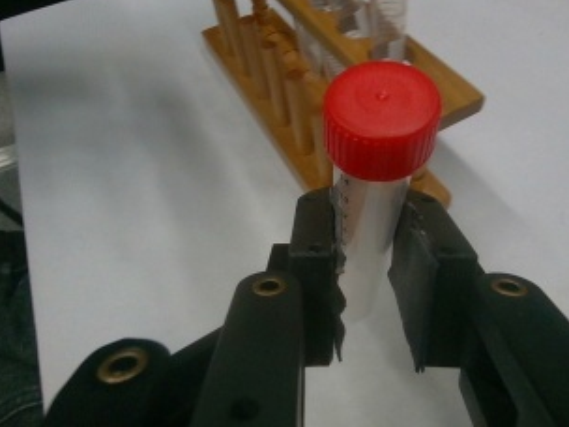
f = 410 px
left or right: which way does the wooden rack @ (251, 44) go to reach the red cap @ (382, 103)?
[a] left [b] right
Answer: [b]
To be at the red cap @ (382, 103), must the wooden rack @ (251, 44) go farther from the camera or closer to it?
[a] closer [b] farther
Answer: [a]
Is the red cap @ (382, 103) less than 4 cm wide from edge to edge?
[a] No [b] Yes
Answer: [b]
